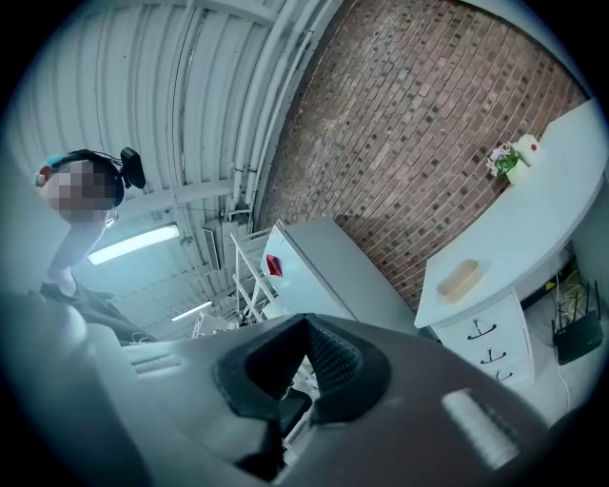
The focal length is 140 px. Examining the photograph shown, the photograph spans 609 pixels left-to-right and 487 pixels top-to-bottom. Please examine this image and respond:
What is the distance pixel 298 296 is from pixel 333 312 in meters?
0.253

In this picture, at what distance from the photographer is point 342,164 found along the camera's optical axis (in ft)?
3.204

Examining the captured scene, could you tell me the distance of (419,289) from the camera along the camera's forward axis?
0.825m

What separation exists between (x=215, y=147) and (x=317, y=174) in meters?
1.195

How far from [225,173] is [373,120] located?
1.693 metres

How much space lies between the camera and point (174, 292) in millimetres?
2430

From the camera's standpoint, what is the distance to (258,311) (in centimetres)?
176.9

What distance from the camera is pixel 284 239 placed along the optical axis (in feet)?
2.522

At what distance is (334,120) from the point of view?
0.879 m

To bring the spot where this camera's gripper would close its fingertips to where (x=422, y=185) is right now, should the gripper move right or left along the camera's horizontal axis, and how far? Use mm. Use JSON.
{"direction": "right", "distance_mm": 683}

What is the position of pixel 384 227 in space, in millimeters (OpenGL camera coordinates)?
(546, 106, -906)

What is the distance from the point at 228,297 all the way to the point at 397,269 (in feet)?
13.406

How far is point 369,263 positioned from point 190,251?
107.17 inches

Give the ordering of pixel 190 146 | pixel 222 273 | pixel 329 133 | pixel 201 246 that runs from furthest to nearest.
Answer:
1. pixel 222 273
2. pixel 201 246
3. pixel 190 146
4. pixel 329 133

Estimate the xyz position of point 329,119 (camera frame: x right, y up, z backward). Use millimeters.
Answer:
(193, 950, -898)

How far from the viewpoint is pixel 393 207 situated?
0.826 meters

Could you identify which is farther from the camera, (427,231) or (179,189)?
(179,189)

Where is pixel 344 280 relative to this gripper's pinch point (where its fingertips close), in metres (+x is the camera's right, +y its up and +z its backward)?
(0.231, -0.151, -0.665)

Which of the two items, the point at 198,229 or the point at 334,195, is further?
the point at 198,229

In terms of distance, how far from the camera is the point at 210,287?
10.683 ft

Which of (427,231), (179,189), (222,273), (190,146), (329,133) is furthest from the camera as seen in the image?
(222,273)

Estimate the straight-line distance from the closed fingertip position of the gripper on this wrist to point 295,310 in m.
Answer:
0.942

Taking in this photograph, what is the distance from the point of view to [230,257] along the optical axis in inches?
98.46

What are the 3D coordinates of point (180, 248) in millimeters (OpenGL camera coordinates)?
(-2049, -88, -1957)

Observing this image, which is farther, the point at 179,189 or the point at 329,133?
the point at 179,189

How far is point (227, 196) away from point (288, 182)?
87.6cm

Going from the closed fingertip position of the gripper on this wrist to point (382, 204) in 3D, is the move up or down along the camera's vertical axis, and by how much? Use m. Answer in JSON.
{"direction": "up", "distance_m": 0.308}
